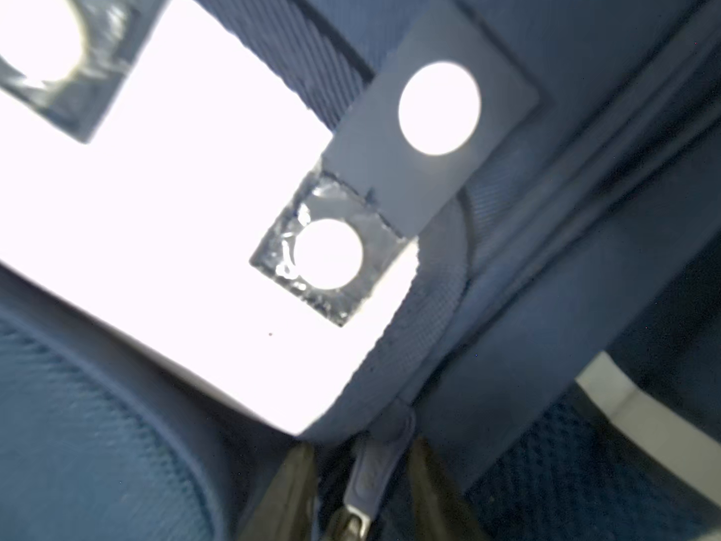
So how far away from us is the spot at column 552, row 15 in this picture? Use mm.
57 mm

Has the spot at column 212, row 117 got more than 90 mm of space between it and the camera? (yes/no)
no

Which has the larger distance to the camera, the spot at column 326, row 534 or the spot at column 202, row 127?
the spot at column 326, row 534

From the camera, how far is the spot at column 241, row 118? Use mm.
63 mm

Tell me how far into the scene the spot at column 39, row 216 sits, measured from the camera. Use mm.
67 mm

